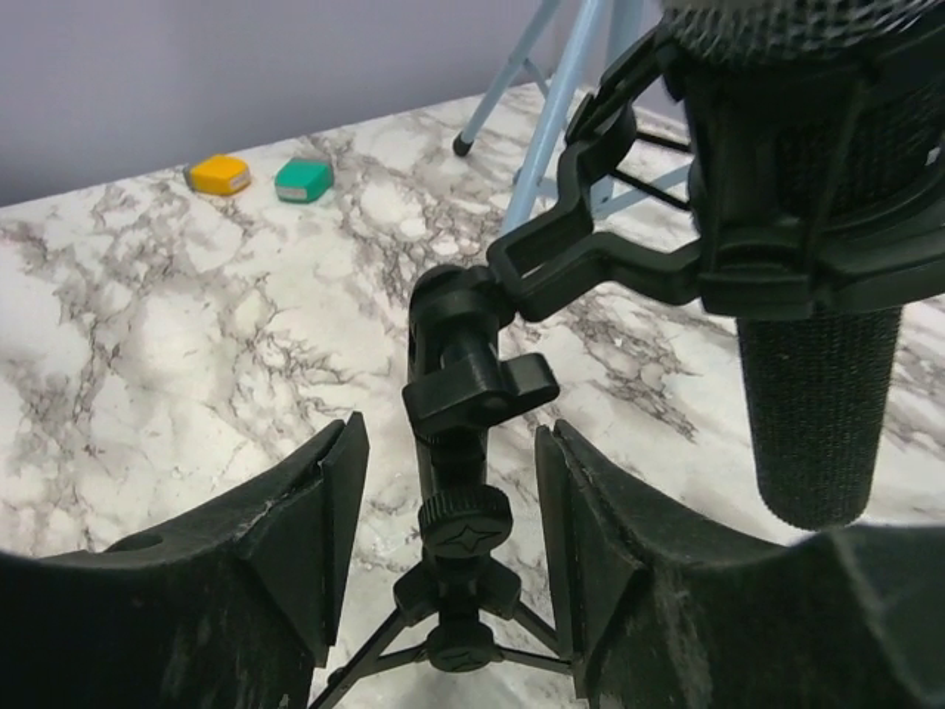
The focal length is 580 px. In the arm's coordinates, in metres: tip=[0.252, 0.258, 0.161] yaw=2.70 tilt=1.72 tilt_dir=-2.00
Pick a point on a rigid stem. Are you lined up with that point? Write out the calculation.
Rigid stem: pixel (459, 445)
Going straight down, the gripper lands at: (454, 434)
Gap right in the picture ≈ 0.002 m
Gap up in the picture ≈ -0.013 m
Picture right, in the arm's axes = (cos(yaw), sin(yaw)) = (cos(2.70), sin(2.70)) = (-0.904, 0.427)
Picture up, in the arm's axes = (-sin(yaw), cos(yaw)) = (-0.427, -0.904)
Move = gap right × picture right + gap up × picture up = 0.002 × (-0.904, 0.427) + (-0.013) × (-0.427, -0.904) = (0.004, 0.013) m
New position = tip + move = (0.252, 0.258) + (0.004, 0.013) = (0.256, 0.271) m
Length of the move = √(0.004² + 0.013²) = 0.014 m
Lined up (within 0.02 m)? 0.014 < 0.02, so yes
